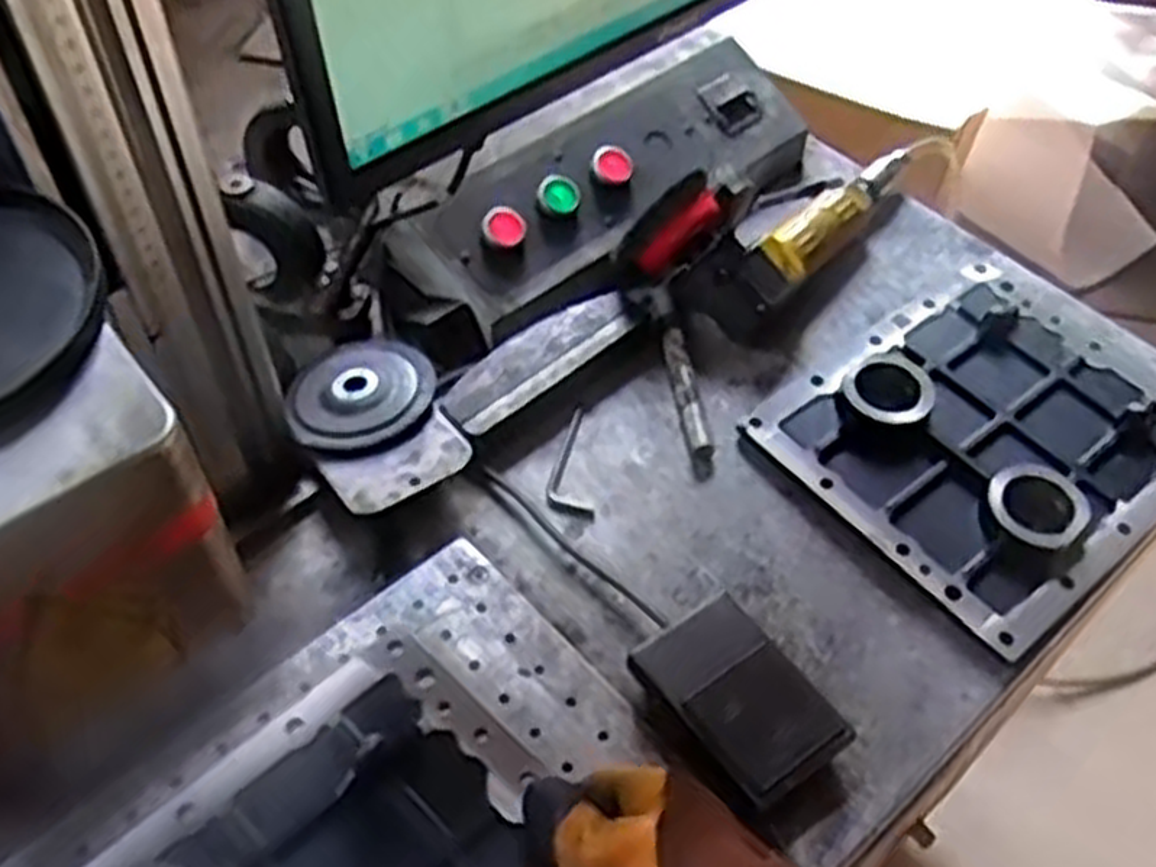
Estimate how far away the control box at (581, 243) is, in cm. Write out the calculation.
Edges: (411, 290), (769, 79)
True size ≈ 29.9 cm
Apparent size = √((769 − 411)² + (290 − 79)²) = 416 px
Focal length ≈ 1080 px
Distance from the camera = focal length × true size ÷ apparent size = 1080 × 29.9 ÷ 416 = 77.6 cm
